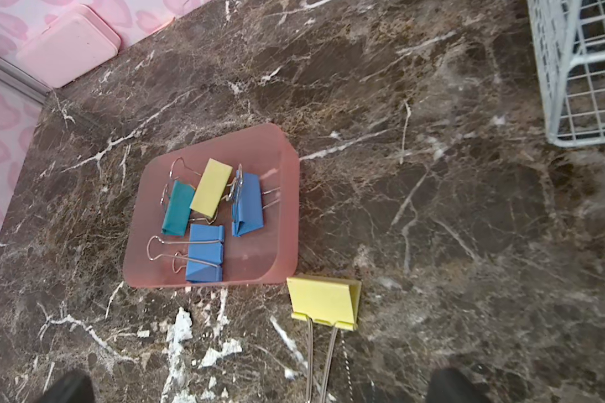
<question>One statement says the blue clip seen at (205, 236) is right of the image centre; another says it is left. Which should be accepted, the first or the second?</question>
<answer>the second</answer>
<question>Would you be wrong to say the blue clip seen at (205, 236) is in neither the centre nor the left of the picture?</question>
<answer>yes</answer>
